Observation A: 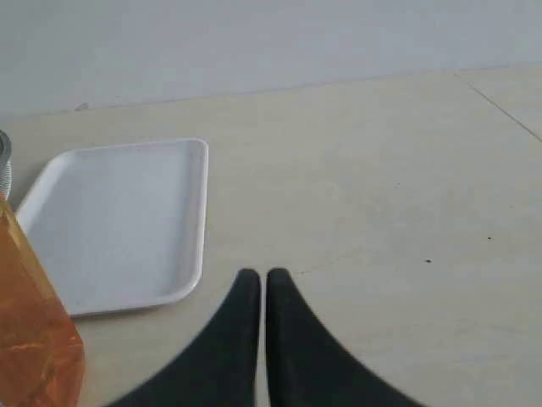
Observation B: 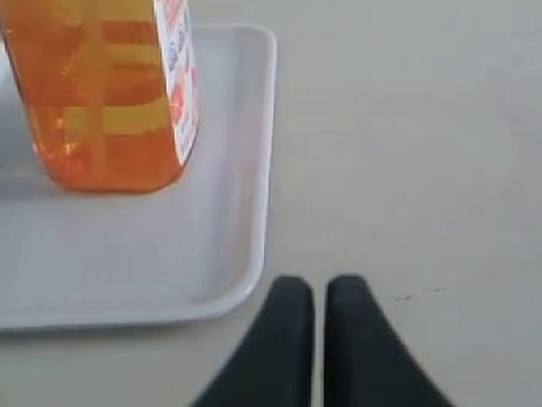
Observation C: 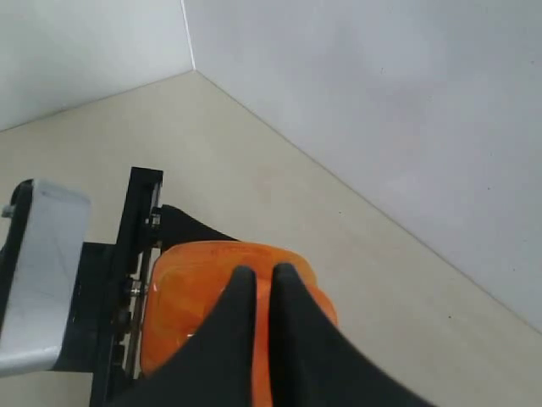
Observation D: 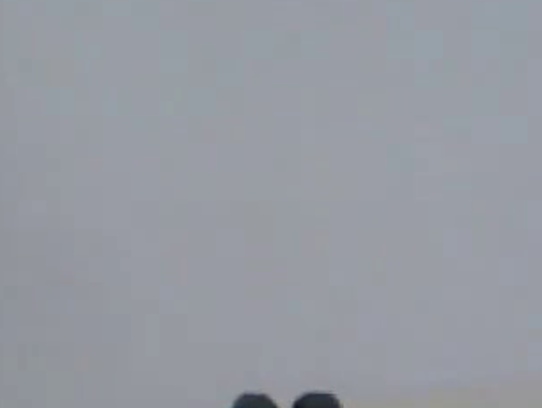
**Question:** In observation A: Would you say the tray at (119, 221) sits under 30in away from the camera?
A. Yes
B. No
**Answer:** A.

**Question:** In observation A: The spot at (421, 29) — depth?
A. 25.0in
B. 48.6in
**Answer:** A.

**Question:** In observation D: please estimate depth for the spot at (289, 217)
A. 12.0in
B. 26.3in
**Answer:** B.

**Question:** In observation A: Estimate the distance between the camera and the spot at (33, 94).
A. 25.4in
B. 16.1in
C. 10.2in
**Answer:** A.

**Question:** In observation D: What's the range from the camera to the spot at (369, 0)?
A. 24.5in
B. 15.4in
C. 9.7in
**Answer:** A.

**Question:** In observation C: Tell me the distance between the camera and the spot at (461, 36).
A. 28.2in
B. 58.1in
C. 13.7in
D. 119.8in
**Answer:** C.

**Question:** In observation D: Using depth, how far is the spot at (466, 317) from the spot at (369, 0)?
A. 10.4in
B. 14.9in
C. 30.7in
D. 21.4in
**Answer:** A.

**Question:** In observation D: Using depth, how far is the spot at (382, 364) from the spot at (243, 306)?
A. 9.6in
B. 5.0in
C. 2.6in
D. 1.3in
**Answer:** B.

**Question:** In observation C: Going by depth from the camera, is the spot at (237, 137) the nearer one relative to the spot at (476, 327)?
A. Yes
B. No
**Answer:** B.

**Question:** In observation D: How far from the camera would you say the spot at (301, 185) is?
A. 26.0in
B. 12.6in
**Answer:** A.

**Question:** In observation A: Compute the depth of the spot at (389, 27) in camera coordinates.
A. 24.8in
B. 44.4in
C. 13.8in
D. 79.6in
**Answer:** A.

